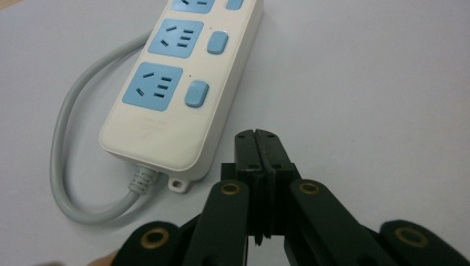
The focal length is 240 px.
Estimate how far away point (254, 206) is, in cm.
8.0
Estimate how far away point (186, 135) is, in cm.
14.4
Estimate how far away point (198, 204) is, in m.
0.16
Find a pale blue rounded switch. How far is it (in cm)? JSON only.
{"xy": [196, 93], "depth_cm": 15.1}
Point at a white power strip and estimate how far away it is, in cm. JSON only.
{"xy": [162, 129], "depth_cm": 14.7}
